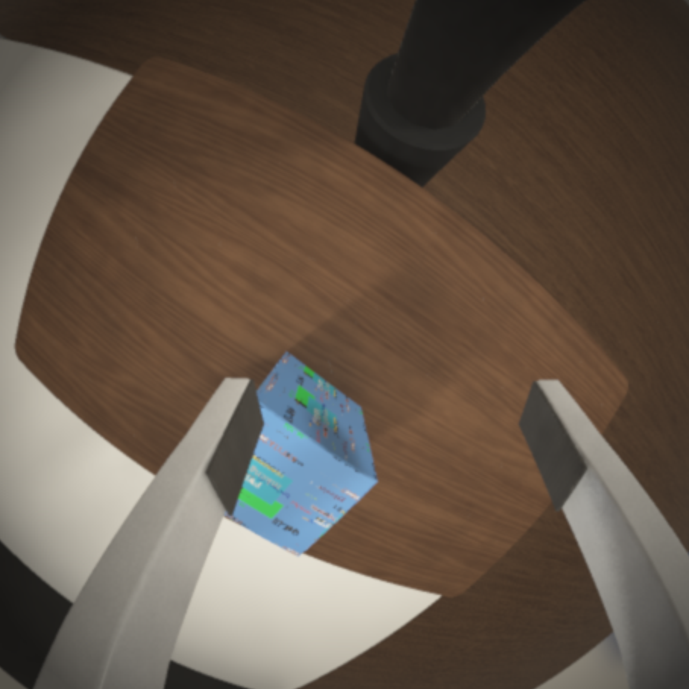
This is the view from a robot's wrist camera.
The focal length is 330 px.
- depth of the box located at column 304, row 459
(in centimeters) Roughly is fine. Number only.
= 14
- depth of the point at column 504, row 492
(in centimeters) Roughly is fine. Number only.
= 26
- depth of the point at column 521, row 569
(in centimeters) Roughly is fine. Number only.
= 128
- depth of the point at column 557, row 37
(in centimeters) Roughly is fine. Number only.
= 77
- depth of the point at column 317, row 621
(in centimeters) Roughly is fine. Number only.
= 29
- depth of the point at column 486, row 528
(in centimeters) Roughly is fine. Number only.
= 27
